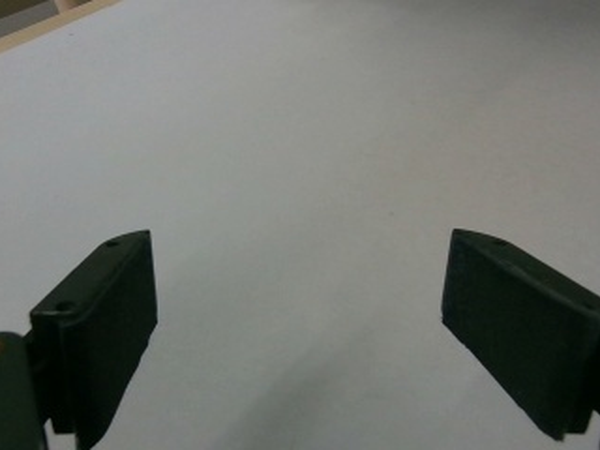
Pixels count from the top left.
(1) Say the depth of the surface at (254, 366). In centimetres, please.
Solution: 15.5 centimetres or so.
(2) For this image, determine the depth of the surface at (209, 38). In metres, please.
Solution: Looks like 0.333 metres.
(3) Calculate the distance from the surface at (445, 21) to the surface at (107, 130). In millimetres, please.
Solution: The distance is about 270 millimetres.
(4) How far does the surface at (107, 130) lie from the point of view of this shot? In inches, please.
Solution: It's 10.1 inches away.
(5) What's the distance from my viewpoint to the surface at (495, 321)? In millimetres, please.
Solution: About 86 millimetres.
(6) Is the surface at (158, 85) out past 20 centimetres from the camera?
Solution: Yep
